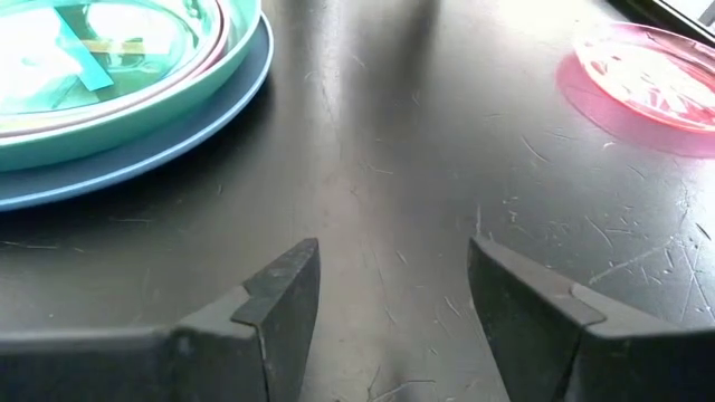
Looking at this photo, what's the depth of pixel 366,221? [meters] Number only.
0.19
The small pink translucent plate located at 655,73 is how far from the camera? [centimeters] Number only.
31
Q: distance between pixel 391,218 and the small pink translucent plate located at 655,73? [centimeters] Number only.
29
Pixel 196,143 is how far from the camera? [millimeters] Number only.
184
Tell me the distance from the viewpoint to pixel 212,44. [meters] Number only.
0.21
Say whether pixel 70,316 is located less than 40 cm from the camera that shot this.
yes
